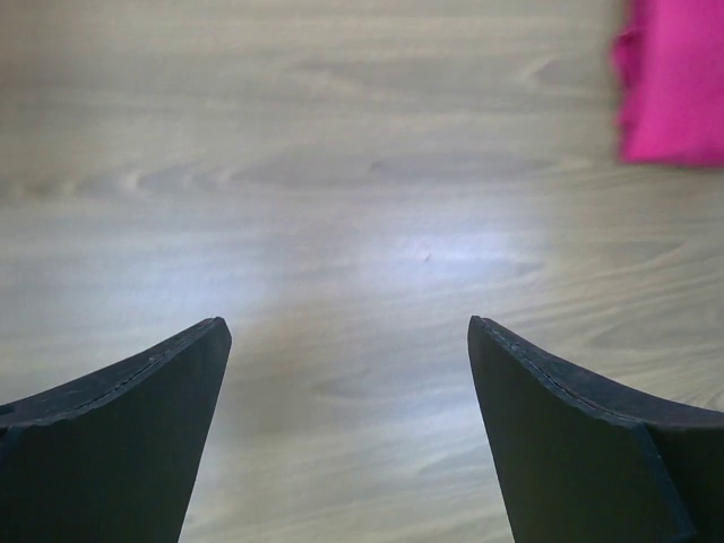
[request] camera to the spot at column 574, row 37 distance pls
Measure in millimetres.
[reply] 359 millimetres
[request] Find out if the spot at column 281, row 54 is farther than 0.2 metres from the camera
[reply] yes
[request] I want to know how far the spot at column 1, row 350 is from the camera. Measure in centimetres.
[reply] 25.6 centimetres
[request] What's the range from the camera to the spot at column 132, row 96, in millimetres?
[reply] 281 millimetres
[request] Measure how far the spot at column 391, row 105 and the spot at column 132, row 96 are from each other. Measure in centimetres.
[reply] 17.3 centimetres
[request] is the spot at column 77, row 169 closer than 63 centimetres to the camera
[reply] yes
